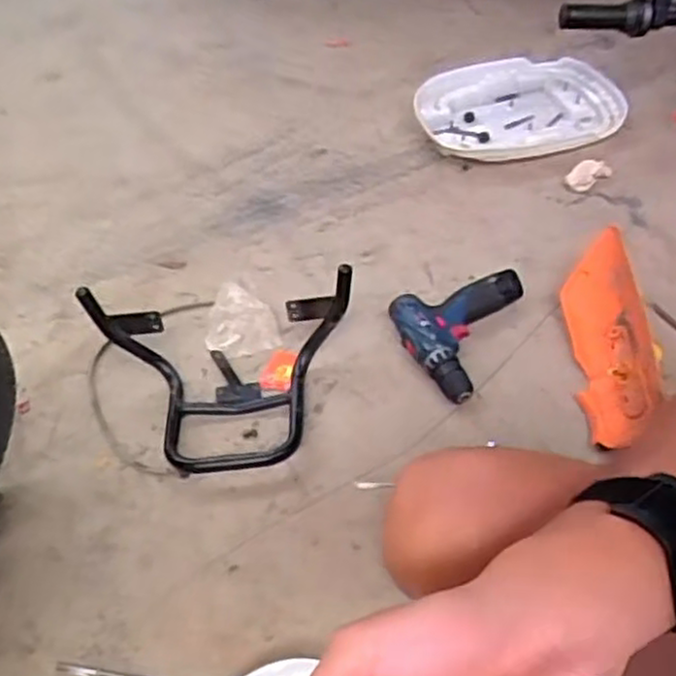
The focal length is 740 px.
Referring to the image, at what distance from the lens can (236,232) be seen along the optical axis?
1.242 meters

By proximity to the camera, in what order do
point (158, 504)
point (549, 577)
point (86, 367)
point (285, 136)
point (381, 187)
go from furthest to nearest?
1. point (285, 136)
2. point (381, 187)
3. point (86, 367)
4. point (158, 504)
5. point (549, 577)

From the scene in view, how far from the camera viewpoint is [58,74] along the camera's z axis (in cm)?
170.1

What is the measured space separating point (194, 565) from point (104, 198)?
0.739 meters

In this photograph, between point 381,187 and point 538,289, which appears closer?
point 538,289

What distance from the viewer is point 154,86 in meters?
1.605

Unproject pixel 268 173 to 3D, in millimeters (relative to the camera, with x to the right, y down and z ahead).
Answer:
(-119, -282, 1342)

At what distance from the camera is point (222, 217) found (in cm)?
127.0

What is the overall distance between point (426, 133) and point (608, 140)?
1.054 feet

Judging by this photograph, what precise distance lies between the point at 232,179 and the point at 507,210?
0.478m

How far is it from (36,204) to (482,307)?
782 mm

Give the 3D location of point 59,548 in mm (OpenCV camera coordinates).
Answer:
(-325, 247, 862)

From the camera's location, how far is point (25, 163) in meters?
1.416

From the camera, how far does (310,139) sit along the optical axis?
55.62 inches

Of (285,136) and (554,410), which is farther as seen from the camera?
(285,136)

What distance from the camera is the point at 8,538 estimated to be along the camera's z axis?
880 mm

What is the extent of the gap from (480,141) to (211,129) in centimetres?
49.0

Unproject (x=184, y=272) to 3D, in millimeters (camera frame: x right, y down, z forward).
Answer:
(-234, -98, 1176)

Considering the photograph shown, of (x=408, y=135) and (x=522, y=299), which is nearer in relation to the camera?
(x=522, y=299)

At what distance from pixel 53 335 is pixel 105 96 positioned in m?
0.671

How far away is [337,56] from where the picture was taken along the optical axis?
5.367ft

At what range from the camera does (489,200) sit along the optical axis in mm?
1256

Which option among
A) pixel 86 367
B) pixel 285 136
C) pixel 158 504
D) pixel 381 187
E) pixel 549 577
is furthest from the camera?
pixel 285 136
